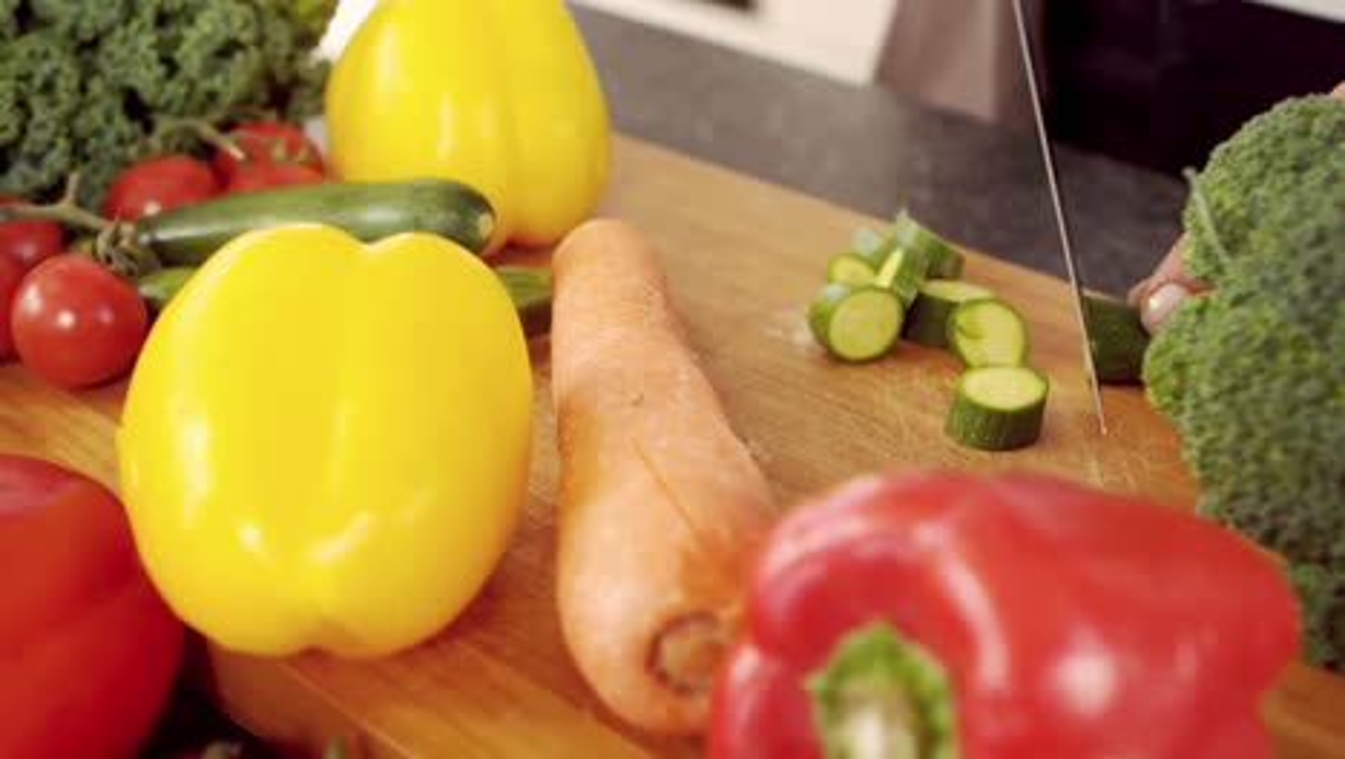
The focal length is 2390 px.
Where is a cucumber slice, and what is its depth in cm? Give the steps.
Location: (998, 406)
Edge pixels: (944, 429), (1047, 386)
Apparent size = sqrt((1047 - 944)^2 + (429 - 386)^2) = 112 px
True size: about 3.2 cm
Distance from the camera = focal length * true size / apparent size = 2390 * 3.2 / 112 = 68.3 cm
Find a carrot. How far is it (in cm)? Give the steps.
Location: (645, 490)
Edge pixels: (610, 219), (673, 731)
Apparent size = sqrt((673 - 610)^2 + (731 - 219)^2) = 516 px
True size: about 12.6 cm
Distance from the camera = focal length * true size / apparent size = 2390 * 12.6 / 516 = 58.4 cm
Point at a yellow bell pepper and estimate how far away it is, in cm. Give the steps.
Location: (326, 438)
Edge pixels: (222, 645), (429, 237)
Apparent size = sqrt((429 - 222)^2 + (645 - 237)^2) = 458 px
True size: about 10.9 cm
Distance from the camera = focal length * true size / apparent size = 2390 * 10.9 / 458 = 56.9 cm
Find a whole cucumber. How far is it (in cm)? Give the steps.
Location: (323, 208)
Edge pixels: (136, 228), (490, 202)
Apparent size = sqrt((490 - 136)^2 + (228 - 202)^2) = 355 px
True size: about 10.9 cm
Distance from the camera = focal length * true size / apparent size = 2390 * 10.9 / 355 = 73.4 cm
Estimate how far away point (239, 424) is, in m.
0.565
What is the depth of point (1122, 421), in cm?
69.7
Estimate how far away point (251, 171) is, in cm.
78.5
